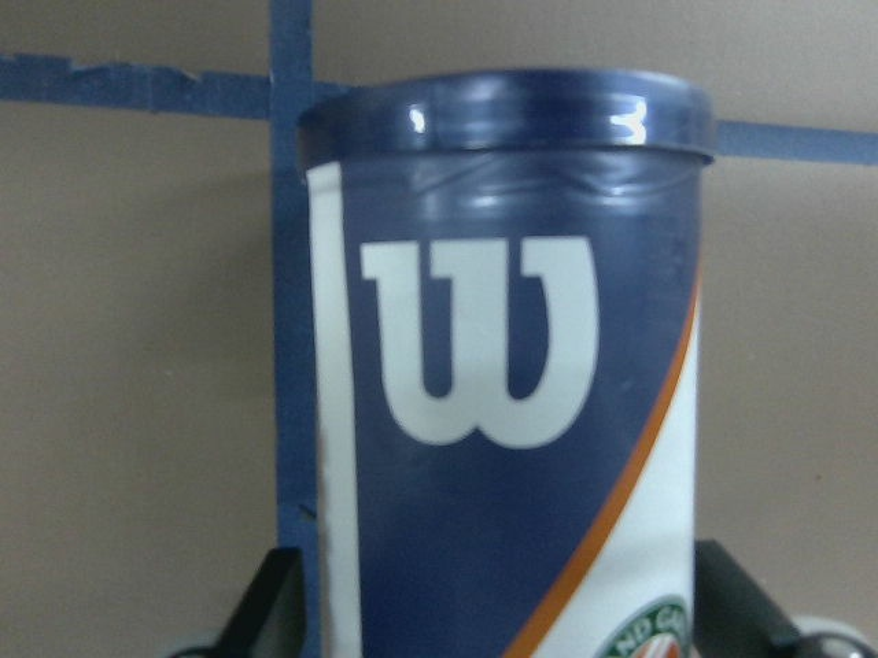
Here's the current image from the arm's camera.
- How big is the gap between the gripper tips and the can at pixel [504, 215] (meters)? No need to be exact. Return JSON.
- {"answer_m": 0.10}
